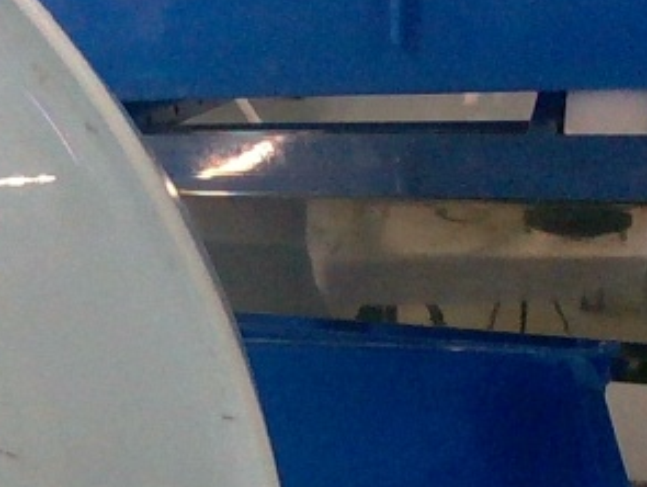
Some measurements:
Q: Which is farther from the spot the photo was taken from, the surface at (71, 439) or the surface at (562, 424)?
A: the surface at (562, 424)
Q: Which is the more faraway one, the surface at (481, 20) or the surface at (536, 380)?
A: the surface at (536, 380)
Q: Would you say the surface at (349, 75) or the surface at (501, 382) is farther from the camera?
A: the surface at (501, 382)
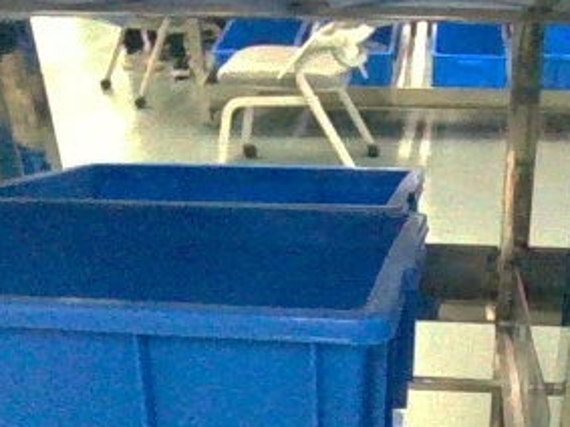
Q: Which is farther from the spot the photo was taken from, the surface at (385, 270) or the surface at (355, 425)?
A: the surface at (385, 270)
